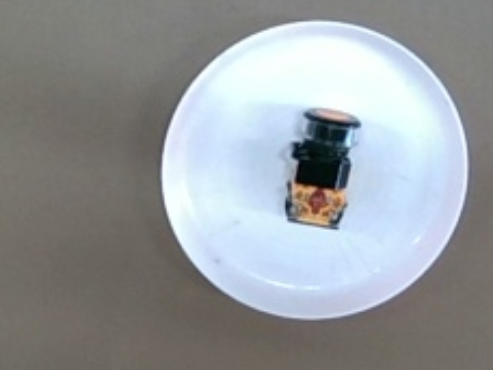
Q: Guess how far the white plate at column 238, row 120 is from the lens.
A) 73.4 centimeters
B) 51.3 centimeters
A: B
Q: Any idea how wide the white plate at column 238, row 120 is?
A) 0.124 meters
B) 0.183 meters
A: B
